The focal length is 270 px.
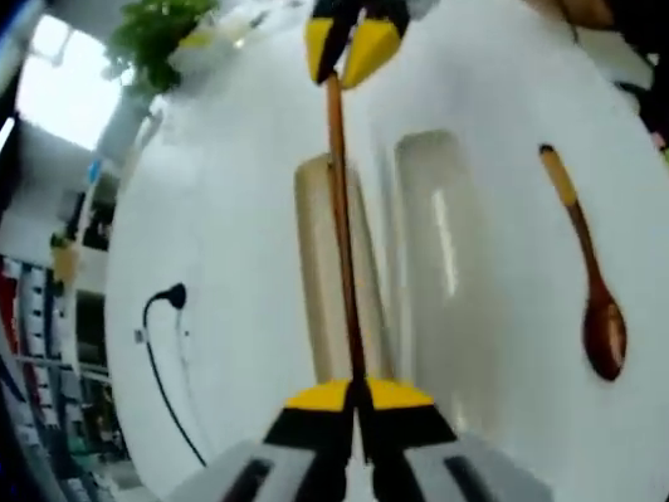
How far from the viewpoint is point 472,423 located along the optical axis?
0.14 metres

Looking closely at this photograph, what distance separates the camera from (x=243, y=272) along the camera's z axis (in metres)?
0.27

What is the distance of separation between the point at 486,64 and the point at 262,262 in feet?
1.02

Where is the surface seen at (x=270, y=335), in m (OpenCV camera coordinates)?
(-0.061, 0.078, 0.233)

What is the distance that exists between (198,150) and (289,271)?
1.076 ft

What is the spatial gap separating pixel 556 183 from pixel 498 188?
1.92 inches

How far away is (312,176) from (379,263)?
0.10 m

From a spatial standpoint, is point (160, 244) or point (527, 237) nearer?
point (527, 237)

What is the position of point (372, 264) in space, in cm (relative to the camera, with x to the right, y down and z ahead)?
(2.9, 1.0, 19.9)

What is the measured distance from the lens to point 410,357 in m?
0.17

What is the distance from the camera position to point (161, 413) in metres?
0.32

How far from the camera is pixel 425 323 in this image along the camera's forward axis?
17.0 centimetres

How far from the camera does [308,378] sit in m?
0.20

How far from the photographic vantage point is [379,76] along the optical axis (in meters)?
0.25

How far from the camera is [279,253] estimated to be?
0.813 feet

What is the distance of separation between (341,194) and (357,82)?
7.0 cm

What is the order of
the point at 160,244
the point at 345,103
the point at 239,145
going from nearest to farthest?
the point at 345,103 < the point at 239,145 < the point at 160,244

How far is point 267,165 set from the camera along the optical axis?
288 millimetres

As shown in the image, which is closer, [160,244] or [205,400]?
[205,400]

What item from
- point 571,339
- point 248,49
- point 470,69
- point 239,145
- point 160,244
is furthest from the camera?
point 248,49

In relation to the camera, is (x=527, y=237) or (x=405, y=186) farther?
(x=405, y=186)

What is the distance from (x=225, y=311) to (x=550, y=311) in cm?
30.2

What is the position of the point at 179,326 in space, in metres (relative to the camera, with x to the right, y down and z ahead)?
(-0.222, 0.102, 0.315)
